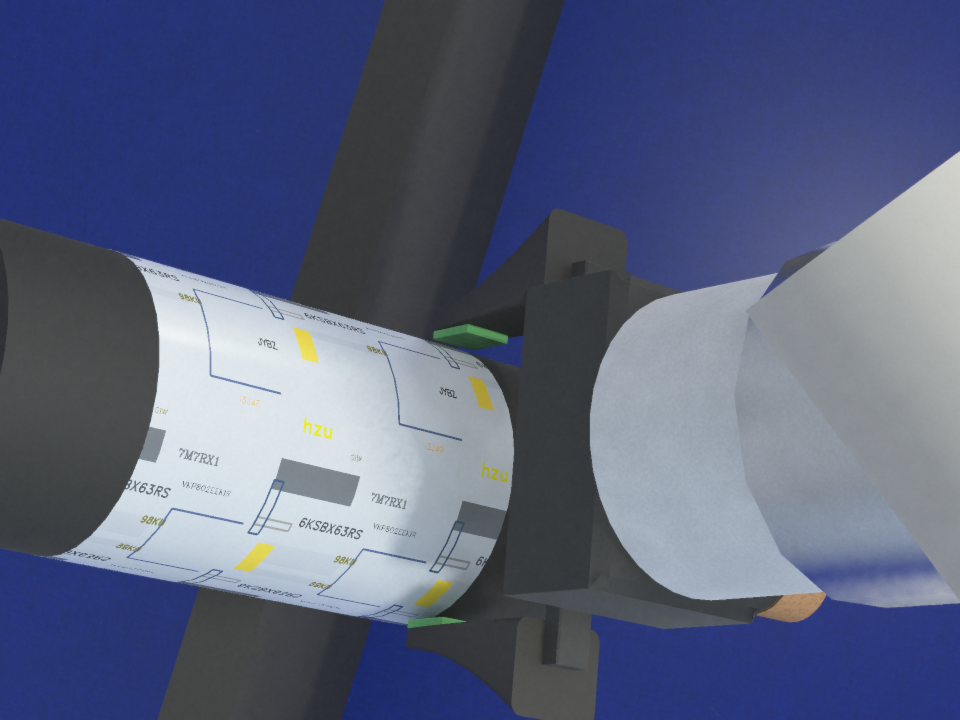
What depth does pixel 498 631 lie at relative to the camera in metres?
0.59

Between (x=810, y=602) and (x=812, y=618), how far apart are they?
104.1cm

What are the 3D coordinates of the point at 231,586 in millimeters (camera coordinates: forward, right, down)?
(602, -62, 56)

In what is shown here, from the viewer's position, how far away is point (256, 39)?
1.79 metres

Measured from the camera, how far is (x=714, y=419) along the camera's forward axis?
0.52 meters

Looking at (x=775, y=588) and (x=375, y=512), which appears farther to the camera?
(x=375, y=512)

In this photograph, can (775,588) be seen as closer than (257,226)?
Yes

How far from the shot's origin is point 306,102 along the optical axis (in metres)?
1.78

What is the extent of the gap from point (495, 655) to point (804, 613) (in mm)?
171

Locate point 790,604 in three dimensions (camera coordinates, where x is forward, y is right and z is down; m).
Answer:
(0.729, 0.094, 0.074)

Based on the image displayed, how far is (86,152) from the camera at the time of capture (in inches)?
70.13

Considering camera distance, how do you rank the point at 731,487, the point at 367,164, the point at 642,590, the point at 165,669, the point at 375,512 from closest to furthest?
1. the point at 731,487
2. the point at 642,590
3. the point at 375,512
4. the point at 367,164
5. the point at 165,669

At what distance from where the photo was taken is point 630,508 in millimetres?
545

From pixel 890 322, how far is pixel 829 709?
1.34 metres

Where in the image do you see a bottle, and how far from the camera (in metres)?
(252, 442), 0.572 metres

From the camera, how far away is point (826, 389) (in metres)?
0.47

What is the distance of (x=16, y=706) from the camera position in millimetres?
1752

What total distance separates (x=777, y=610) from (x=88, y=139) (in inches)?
45.01
